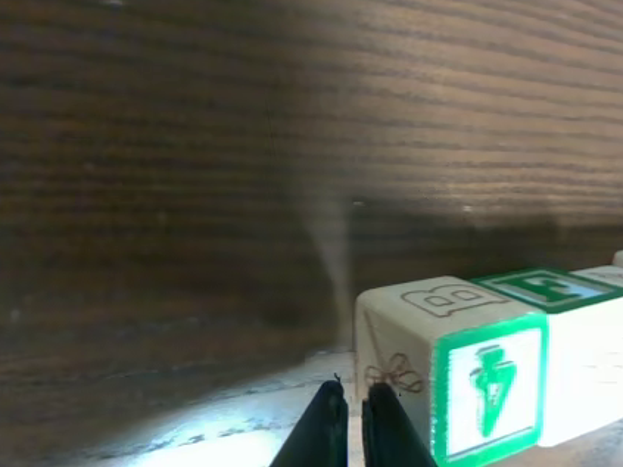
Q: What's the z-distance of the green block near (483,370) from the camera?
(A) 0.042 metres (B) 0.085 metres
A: B
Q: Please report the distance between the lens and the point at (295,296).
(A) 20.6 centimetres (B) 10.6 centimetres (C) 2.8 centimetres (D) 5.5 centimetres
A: B
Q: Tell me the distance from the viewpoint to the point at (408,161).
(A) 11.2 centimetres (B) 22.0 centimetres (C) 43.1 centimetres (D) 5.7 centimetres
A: A
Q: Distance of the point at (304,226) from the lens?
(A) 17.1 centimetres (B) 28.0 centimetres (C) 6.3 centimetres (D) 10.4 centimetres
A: D
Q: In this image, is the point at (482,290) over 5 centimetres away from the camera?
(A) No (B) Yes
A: B
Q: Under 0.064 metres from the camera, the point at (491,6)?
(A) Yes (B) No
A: B
